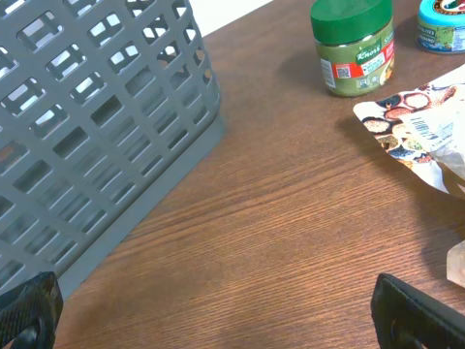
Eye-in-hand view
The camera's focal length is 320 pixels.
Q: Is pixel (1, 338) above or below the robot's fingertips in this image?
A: below
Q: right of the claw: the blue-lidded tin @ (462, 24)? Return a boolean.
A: true
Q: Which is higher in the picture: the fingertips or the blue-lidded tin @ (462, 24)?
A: the blue-lidded tin @ (462, 24)
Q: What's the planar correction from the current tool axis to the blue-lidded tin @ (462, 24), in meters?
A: right by 0.214 m / up by 0.077 m
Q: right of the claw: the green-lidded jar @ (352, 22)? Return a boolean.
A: true
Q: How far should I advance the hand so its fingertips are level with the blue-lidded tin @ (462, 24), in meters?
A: approximately 0.233 m
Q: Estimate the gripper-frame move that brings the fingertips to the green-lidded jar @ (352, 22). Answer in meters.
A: right by 0.109 m / up by 0.077 m / forward by 0.213 m
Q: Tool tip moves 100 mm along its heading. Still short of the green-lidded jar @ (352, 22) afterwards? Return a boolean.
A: true
